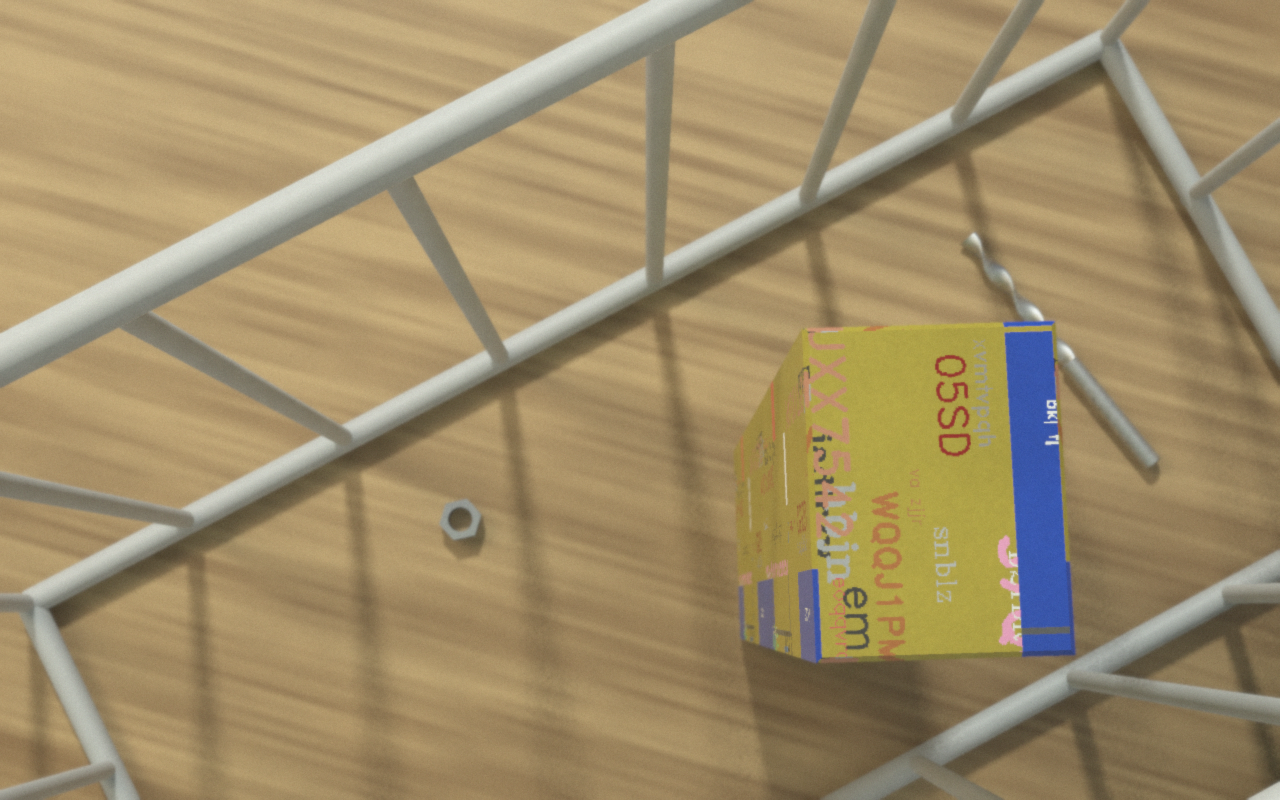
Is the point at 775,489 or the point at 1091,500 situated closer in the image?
the point at 775,489

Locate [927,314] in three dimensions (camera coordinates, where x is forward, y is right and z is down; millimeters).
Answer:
(450, 76, -23)

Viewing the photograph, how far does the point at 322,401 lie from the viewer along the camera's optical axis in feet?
1.470

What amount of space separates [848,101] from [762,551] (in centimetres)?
9.5

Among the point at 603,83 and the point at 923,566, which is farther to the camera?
the point at 603,83

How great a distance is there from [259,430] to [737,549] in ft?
0.422

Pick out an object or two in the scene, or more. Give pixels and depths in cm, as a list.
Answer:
- nut (447,516): 43.9 cm

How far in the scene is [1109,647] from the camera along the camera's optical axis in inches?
17.04

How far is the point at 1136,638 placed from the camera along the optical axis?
432 mm

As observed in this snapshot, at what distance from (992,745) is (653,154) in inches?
7.84

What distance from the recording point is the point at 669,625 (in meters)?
0.441

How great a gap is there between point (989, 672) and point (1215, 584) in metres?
0.062

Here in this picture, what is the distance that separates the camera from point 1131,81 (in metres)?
0.449

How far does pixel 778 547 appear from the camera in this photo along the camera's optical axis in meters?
0.306

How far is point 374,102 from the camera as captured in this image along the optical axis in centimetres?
45.8

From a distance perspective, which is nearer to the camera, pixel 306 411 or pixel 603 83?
pixel 306 411

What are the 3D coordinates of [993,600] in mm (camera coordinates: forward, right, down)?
(244, 51, 29)

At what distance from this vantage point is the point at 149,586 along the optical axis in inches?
17.41
